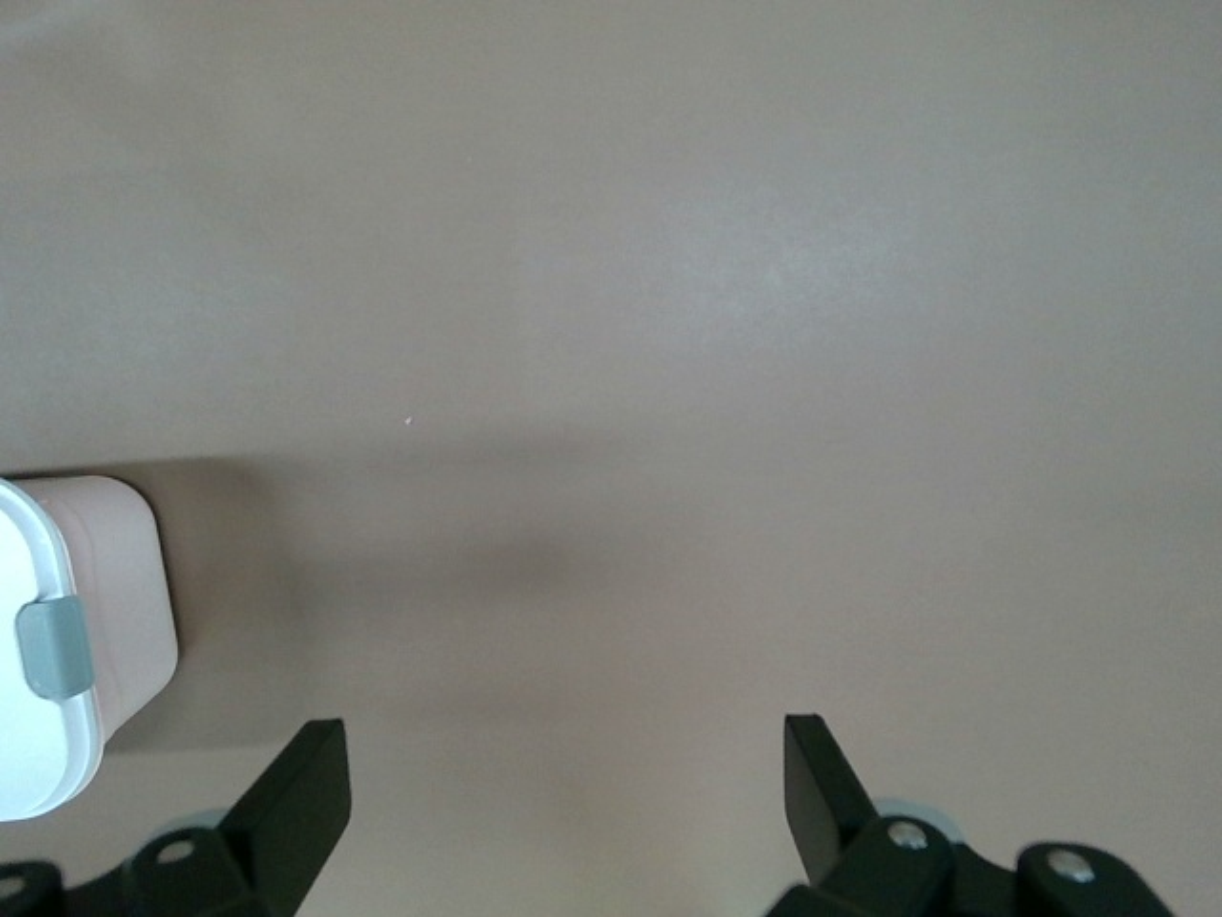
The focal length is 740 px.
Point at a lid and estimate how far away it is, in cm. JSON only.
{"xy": [48, 705], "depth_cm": 48.2}
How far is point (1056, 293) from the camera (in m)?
0.56
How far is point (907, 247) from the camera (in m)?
0.56
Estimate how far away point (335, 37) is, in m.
0.55
